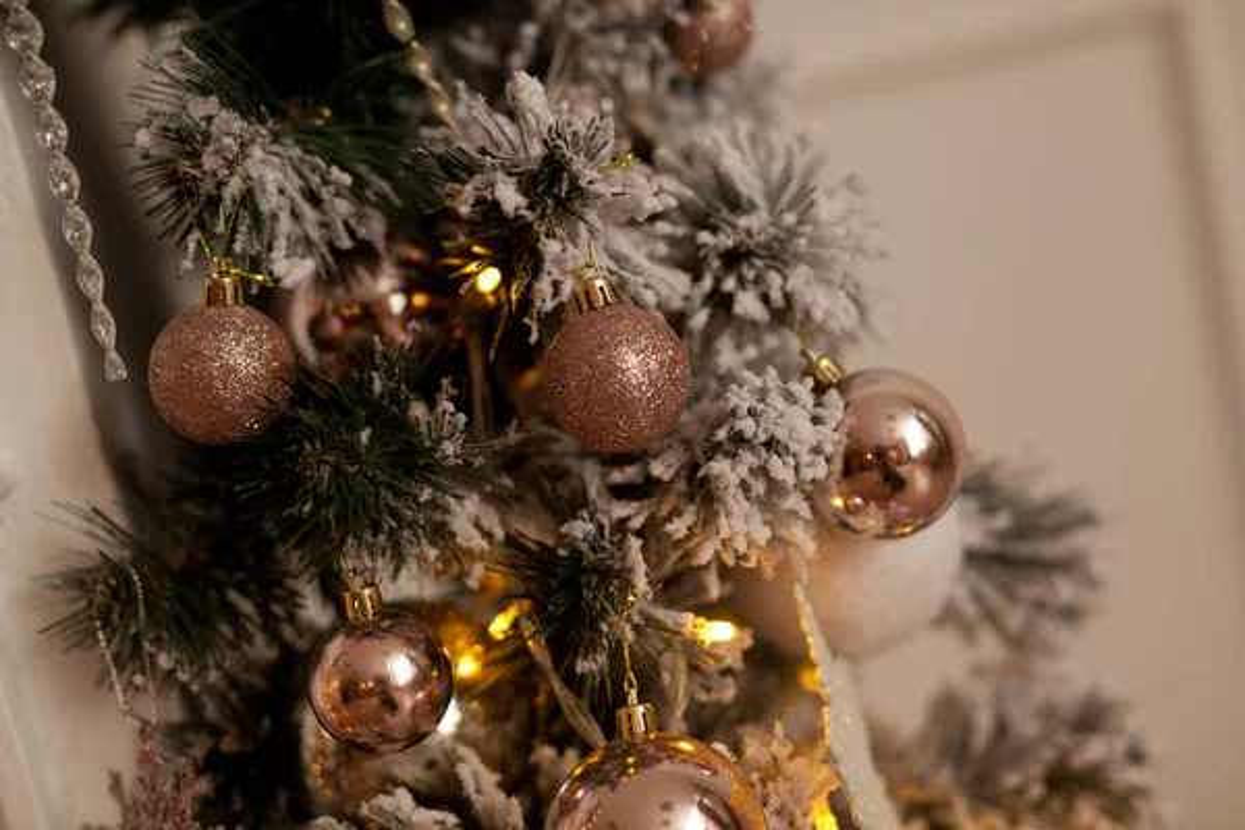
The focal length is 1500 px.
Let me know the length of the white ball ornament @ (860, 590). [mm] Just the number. 102
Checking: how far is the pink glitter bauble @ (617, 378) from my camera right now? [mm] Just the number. 564
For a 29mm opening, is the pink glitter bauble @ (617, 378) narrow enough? no
